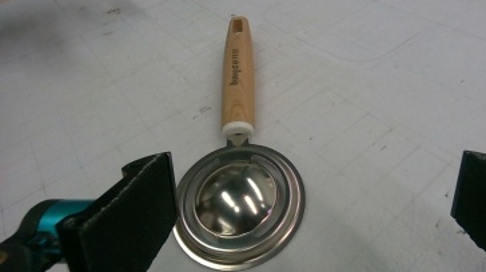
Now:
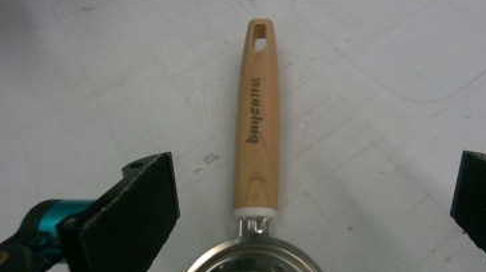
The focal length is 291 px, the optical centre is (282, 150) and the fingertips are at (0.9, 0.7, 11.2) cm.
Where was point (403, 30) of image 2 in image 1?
[347, 22]
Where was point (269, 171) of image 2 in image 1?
[246, 101]
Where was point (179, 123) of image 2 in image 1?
[180, 91]
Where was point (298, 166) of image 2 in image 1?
[270, 106]
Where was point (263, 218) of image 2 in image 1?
[243, 134]
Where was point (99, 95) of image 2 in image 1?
[117, 82]
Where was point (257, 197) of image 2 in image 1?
[238, 115]
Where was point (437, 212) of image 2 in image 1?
[375, 122]
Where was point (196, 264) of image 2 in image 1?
[192, 165]
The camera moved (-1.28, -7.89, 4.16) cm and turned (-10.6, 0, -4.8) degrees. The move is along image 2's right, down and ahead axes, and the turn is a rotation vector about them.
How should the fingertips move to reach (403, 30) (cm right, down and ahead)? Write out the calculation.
In image 1: (347, 22)
Lens distortion: small
Corrected for the turn = (347, 22) rotated by (10.6, 0, 4.8) degrees = (368, -42)
Parallax in y = -42 - 30 = -72 px
Pixels from centre = -42 - 150 = -192 px
Depth = (focal length × move down - pixels from centre × move ahead) / parallax = (291 × (-7.89) - (-192) × 4.16) / (-72) = (-2295.99 - (-798.72)) / (-72) = -1497.27 / (-72) = 20.8 cm
Right of the camera = (x - centre x) × depth / focal length = (403 - 282) × 20.8 / 291 = 8.6 cm
Down from the camera = (y - centre y) × depth / focal length = (30 - 150) × 20.8 / 291 = -8.6 cm
Offset = (right, down, depth) - fingertips = (8.6, -8.6, 20.8) - (0.9, 0.7, 11.2) = (7.7, -9.3, 9.6) cm
Between the fingers? no
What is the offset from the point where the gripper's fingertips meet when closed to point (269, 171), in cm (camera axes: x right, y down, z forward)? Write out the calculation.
In image 1: (246, 101)
Lens distortion: small
Corrected for the turn = (246, 101) rotated by (10.6, 0, 4.8) degrees = (251, 40)
Parallax in y = 40 - 171 = -131 px
Pixels from centre = 40 - 150 = -110 px
Depth = (focal length × move down - pixels from centre × move ahead) / parallax = (291 × (-7.89) - (-110) × 4.16) / (-131) = (-2295.99 - (-457.6)) / (-131) = -1838.39 / (-131) = 14.0 cm
Right of the camera = (x - centre x) × depth / focal length = (269 - 282) × 14.0 / 291 = -0.6 cm
Down from the camera = (y - centre y) × depth / focal length = (171 - 150) × 14.0 / 291 = 1.0 cm
Offset = (right, down, depth) - fingertips = (-0.6, 1.0, 14.0) - (0.9, 0.7, 11.2) = (-1.5, 0.3, 2.8) cm
Between the fingers? no
